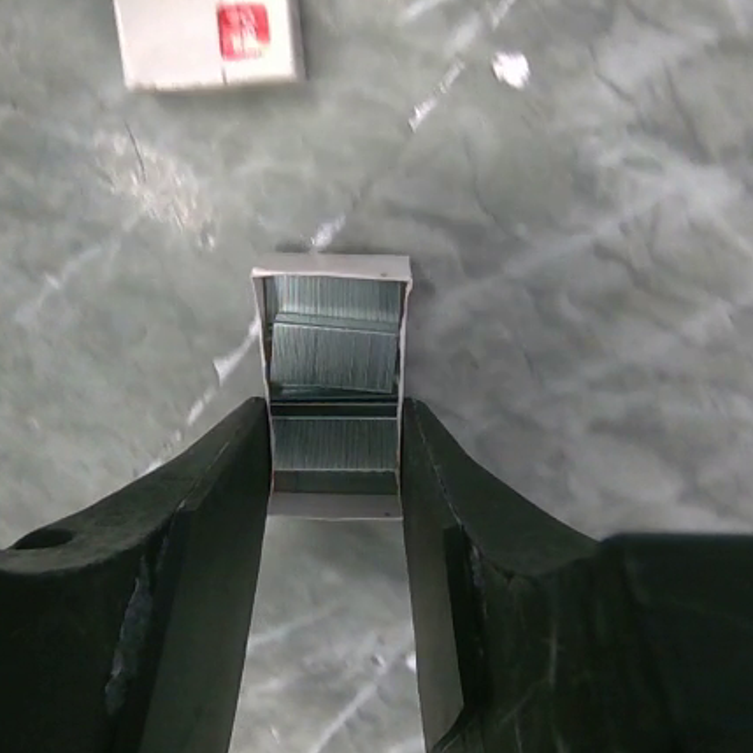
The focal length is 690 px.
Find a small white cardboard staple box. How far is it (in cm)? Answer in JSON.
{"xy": [332, 313], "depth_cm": 13.3}
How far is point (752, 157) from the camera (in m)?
0.13
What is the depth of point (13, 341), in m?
0.15
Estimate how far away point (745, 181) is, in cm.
13.5
